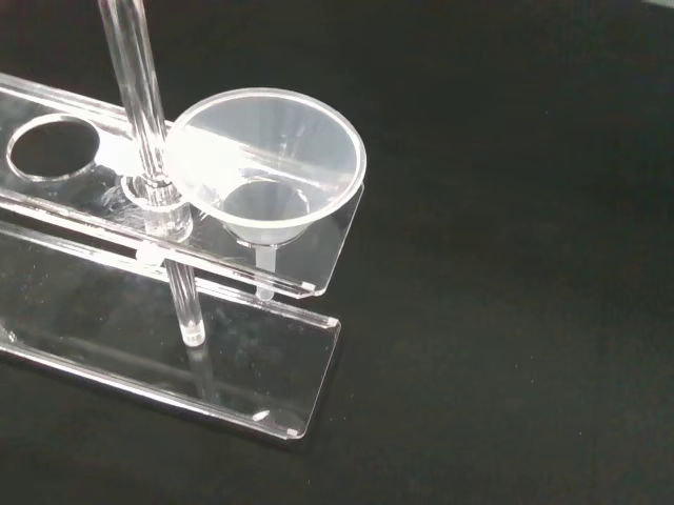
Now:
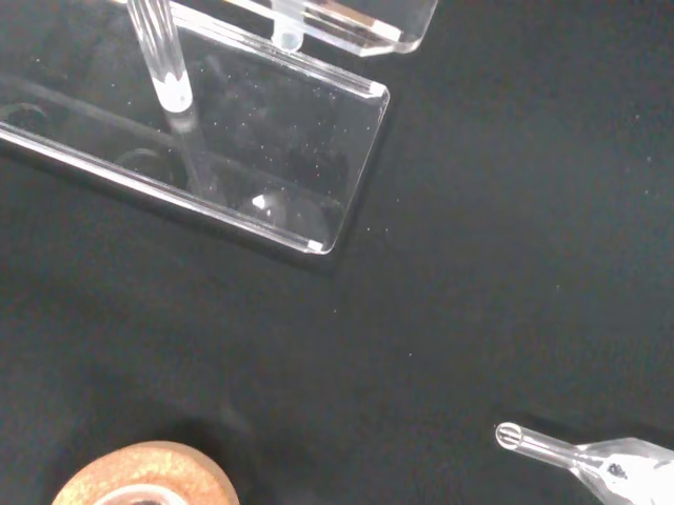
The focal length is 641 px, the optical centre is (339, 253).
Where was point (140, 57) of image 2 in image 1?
[172, 311]
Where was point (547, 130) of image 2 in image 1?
[453, 343]
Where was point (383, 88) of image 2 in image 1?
[337, 321]
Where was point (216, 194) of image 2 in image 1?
[220, 400]
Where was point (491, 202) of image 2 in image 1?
[418, 395]
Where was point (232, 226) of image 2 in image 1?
[231, 423]
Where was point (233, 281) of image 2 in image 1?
[232, 464]
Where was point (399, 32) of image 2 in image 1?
[314, 286]
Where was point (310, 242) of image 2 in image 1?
[288, 430]
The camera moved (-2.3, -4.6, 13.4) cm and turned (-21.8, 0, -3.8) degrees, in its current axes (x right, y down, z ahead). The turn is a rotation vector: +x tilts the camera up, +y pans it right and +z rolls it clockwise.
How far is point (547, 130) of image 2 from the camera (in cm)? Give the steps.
Same point in image 1: (453, 343)
Lens distortion: small
With the camera's turn undone = (453, 343) rotated by (21.8, 0, 3.8) degrees = (457, 103)
Parallax in x = 457 − 547 = -90 px
Pixels from centre = 457 − 339 = 118 px
Depth = (focal length × move right − pixels from centre × move ahead) ÷ parallax = (641 × (-2.3) − 118 × 13.4) ÷ (-90) = (-1474.3 − 1581.2) ÷ (-90) = -3055.5 ÷ (-90) = 34.0 cm
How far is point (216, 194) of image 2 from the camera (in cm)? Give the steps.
Same point in image 1: (220, 400)
Lens distortion: small
With the camera's turn undone = (220, 400) rotated by (21.8, 0, 3.8) degrees = (220, 145)
Parallax in y = 145 − 194 = -49 px
Pixels from centre = 145 − 253 = -108 px
Depth = (focal length × move down − pixels from centre × move ahead) ÷ parallax = (641 × (-4.6) − (-108) × 13.4) ÷ (-49) = (-2948.6 − (-1447.2)) ÷ (-49) = -1501.4 ÷ (-49) = 30.6 cm
